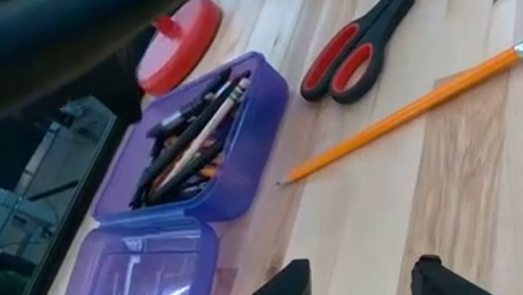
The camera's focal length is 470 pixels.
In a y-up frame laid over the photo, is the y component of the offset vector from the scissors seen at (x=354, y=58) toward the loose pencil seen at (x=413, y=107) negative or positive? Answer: negative
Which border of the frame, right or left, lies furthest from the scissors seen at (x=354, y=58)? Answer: left
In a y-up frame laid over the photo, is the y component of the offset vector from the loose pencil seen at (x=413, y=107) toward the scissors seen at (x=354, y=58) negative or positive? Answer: positive
